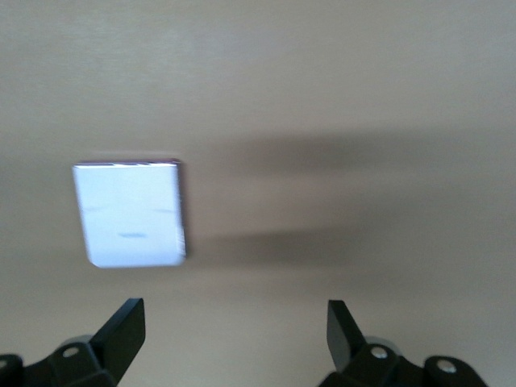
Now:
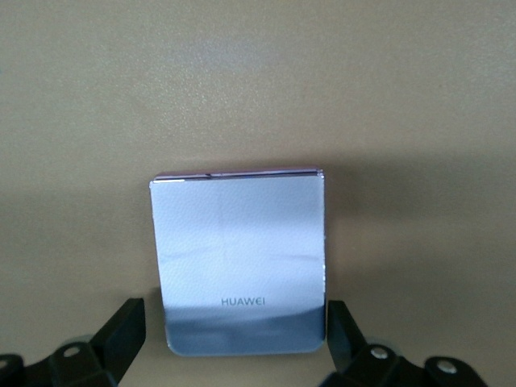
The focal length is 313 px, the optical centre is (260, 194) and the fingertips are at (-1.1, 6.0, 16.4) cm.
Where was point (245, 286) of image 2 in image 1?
[134, 226]
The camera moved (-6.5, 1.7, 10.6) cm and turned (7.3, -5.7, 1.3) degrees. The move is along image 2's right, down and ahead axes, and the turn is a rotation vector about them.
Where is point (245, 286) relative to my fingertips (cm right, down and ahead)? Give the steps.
In image 1: (134, 226)
Lens distortion: small
Corrected for the turn = (134, 226) rotated by (-7.3, 5.7, -1.3) degrees = (168, 268)
Disparity in x = 168 - 245 = -77 px
Pixels from centre = 168 - 260 = -92 px
Depth = (focal length × move right - pixels from centre × move ahead) / disparity = (313 × (-6.5) - (-92) × 10.6) / (-77) = (-2034.5 - (-975.2)) / (-77) = -1059.3 / (-77) = 13.8 cm
Right of the camera = (x - centre x) × depth / focal length = (245 - 260) × 13.8 / 313 = -0.7 cm
Down from the camera = (y - centre y) × depth / focal length = (286 - 194) × 13.8 / 313 = 4.1 cm
Offset = (right, down, depth) - fingertips = (-0.7, 4.1, 13.8) - (-1.1, 6.0, 16.4) = (0.4, -1.9, -2.6) cm
Would the fingertips close on that exact spot? no
